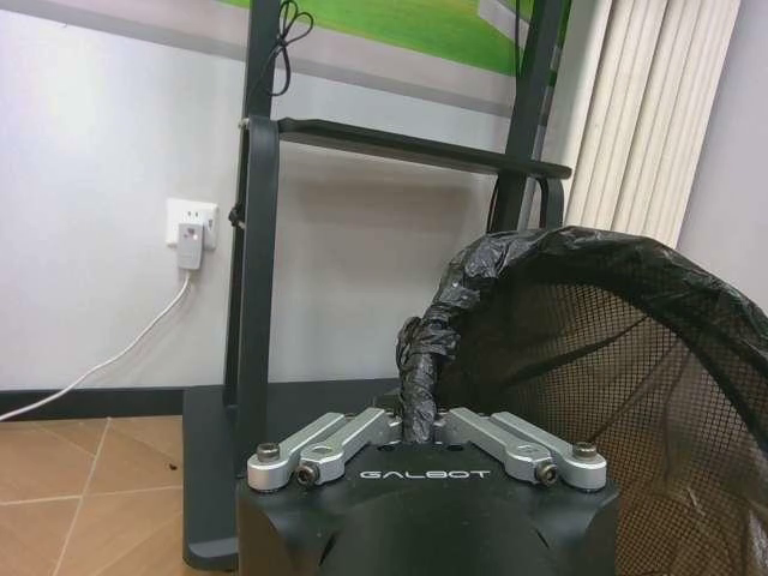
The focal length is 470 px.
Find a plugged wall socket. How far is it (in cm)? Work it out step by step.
Pixel: (177, 221)
Edges: (166, 221), (217, 226)
Apparent size = √((217 - 166)² + (226 - 221)²) = 51 px
Actual size ≈ 9.0 cm
Depth = focal length × actual size / apparent size = 470 × 9.0 / 51 = 82.9 cm
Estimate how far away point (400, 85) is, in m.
0.947
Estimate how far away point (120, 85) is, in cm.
78.9
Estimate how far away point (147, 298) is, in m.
0.895
